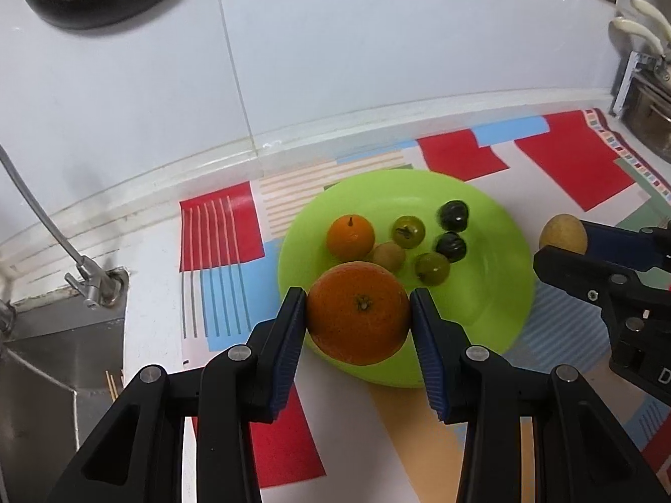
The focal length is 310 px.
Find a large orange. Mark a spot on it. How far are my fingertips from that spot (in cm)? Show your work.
Where the fingertips would meet: at (357, 297), depth ≈ 13.1 cm
Large orange: at (357, 305), depth ≈ 9.6 cm
Ahead = object depth - fingertip depth = 9.6 - 13.1 = -3.5 cm
Right of the fingertips ≈ 0.0 cm
Down from the fingertips ≈ -0.6 cm
Total distance = sqrt(ahead^2 + right^2 + down^2) = sqrt((-3.5)^2 + 0.0^2 + (-0.6)^2) = 3.6 cm
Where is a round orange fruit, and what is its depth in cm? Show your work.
Location: (351, 235)
Edge pixels: (326, 238), (374, 238)
Size in pixels = 374 - 326 = 48 px
Physical size ≈ 4.0 cm
Depth = focal length * physical size / size in pixels = 310 * 4.0 / 48 = 25.8 cm
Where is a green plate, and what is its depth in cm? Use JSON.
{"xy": [488, 289], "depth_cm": 23.4}
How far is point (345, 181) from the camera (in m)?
0.31
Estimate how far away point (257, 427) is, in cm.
17.0
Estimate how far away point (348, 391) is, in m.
0.19
